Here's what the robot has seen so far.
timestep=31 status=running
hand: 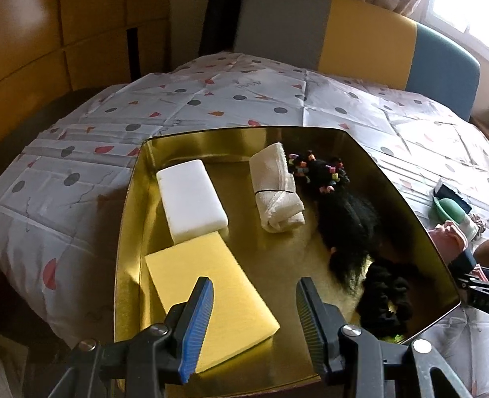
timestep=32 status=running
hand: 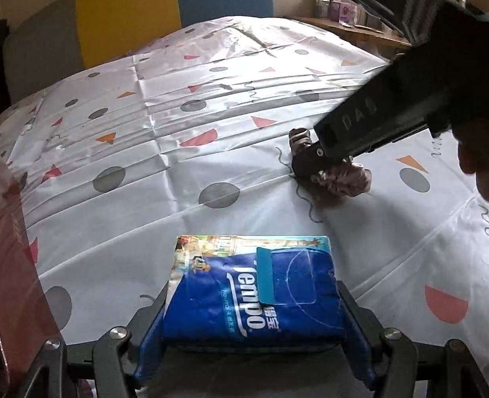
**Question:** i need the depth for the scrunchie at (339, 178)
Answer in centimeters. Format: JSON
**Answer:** {"estimate_cm": 15.5}

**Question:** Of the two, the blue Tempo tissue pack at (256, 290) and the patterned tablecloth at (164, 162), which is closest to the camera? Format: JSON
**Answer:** {"estimate": "blue Tempo tissue pack"}

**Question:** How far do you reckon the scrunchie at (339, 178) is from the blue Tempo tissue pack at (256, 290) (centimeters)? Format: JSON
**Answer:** {"estimate_cm": 10.2}

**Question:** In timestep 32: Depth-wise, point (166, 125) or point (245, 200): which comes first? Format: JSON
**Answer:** {"estimate": "point (245, 200)"}

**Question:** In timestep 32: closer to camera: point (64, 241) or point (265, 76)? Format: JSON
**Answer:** {"estimate": "point (64, 241)"}

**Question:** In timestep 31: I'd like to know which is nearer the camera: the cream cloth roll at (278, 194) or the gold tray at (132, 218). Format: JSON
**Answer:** {"estimate": "gold tray"}

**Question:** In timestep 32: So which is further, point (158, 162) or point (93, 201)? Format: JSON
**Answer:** {"estimate": "point (158, 162)"}

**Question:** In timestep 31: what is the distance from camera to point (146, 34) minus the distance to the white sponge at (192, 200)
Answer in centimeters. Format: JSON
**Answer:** {"estimate_cm": 75.2}

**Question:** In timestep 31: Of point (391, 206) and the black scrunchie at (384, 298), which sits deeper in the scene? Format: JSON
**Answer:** {"estimate": "point (391, 206)"}

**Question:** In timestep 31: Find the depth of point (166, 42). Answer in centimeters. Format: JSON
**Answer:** {"estimate_cm": 117.5}

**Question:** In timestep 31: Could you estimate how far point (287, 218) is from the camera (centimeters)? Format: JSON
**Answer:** {"estimate_cm": 23.3}

